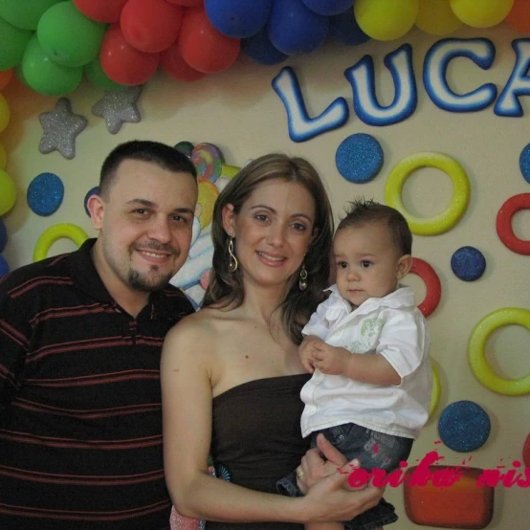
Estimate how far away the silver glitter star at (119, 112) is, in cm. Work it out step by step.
Opposite edges: (91, 110), (139, 110)
Real span ≈ 22.9 cm
Apparent span = 139 − 91 = 48 px
Focal length ≈ 710 px
Depth = focal length × real span / apparent span = 710 × 22.9 / 48 = 338.7 cm
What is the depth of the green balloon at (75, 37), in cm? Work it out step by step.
Opposite edges: (41, 15), (97, 56)
Real span ≈ 27.2 cm
Apparent span = √((97 − 41)² + (56 − 15)²) = 69 px
Depth = focal length × real span / apparent span = 710 × 27.2 / 69 = 279.9 cm
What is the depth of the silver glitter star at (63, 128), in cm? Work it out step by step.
Opposite edges: (65, 97), (65, 158)
Real span ≈ 29.9 cm
Apparent span = 158 − 97 = 61 px
Depth = focal length × real span / apparent span = 710 × 29.9 / 61 = 348.0 cm
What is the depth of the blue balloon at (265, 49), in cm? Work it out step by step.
Opposite edges: (252, 36), (272, 65)
Real span ≈ 14.4 cm
Apparent span = √((272 − 252)² + (65 − 36)²) = 35 px
Depth = focal length × real span / apparent span = 710 × 14.4 / 35 = 292.1 cm
